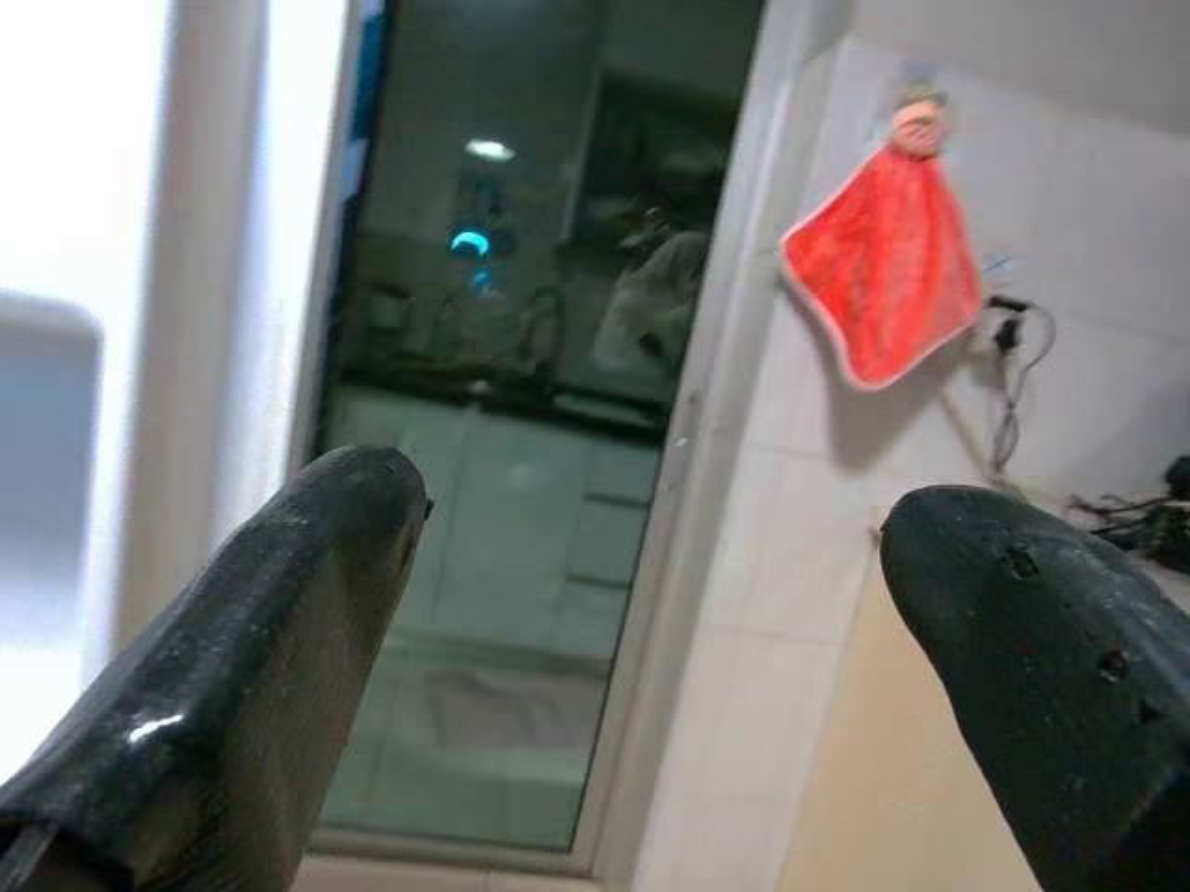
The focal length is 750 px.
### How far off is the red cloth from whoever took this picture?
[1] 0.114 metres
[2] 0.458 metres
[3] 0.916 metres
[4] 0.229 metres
3

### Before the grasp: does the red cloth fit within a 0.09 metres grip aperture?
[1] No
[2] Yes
1

